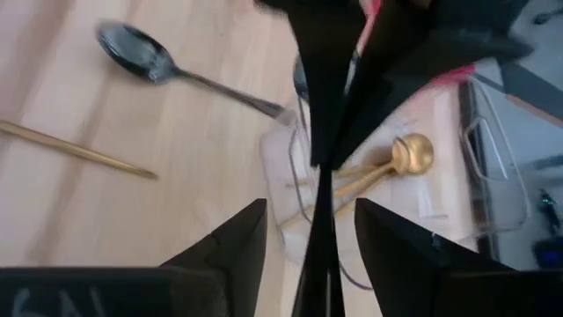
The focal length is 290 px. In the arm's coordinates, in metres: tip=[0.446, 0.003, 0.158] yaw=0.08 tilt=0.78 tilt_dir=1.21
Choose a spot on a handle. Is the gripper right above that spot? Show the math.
Handle: pixel (266, 106)
Spot straight below the gripper: (224, 235)
Gap right in the picture ~ 0.036 m
Gap up in the picture ~ 0.133 m
Picture right, in the arm's axes = (cos(yaw), sin(yaw)) = (cos(0.08), sin(0.08)) = (0.997, 0.080)
Picture up, in the arm's axes = (-sin(yaw), cos(yaw)) = (-0.080, 0.997)
Move = gap right * picture right + gap up * picture up = 0.036 * (0.997, 0.080) + 0.133 * (-0.080, 0.997) = (0.025, 0.135) m
New position = tip + move = (0.446, 0.003) + (0.025, 0.135) = (0.471, 0.138) m
Distance to move = sqrt(0.025**2 + 0.135**2) = 0.137 m
Lined up (within 0.02 m)? 0.137 >= 0.02, so no
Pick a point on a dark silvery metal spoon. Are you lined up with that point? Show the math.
Dark silvery metal spoon: pixel (132, 47)
Spot straight below the gripper: (224, 235)
Gap right in the picture ~ -0.094 m
Gap up in the picture ~ 0.150 m
Picture right, in the arm's axes = (cos(yaw), sin(yaw)) = (cos(0.08), sin(0.08)) = (0.997, 0.080)
Picture up, in the arm's axes = (-sin(yaw), cos(yaw)) = (-0.080, 0.997)
Move = gap right * picture right + gap up * picture up = -0.094 * (0.997, 0.080) + 0.150 * (-0.080, 0.997) = (-0.106, 0.142) m
New position = tip + move = (0.446, 0.003) + (-0.106, 0.142) = (0.340, 0.145) m
Distance to move = sqrt((-0.106)**2 + 0.142**2) = 0.177 m
Lined up (within 0.02 m)? 0.177 >= 0.02, so no
